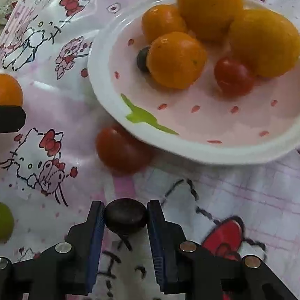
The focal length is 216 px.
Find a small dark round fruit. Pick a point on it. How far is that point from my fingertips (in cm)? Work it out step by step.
Where the fingertips would meet: pixel (127, 212), depth: about 12.9 cm
Small dark round fruit: pixel (126, 216), depth: about 11.4 cm
Forward = object depth - fingertip depth = 11.4 - 12.9 = -1.5 cm
Right of the fingertips: about -0.1 cm
Down from the fingertips: about -0.2 cm
Distance = sqrt(forward^2 + right^2 + down^2) = sqrt((-1.5)^2 + (-0.1)^2 + (-0.2)^2) = 1.5 cm
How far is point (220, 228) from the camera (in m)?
0.118
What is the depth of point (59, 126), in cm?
17.8
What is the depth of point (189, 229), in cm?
12.5
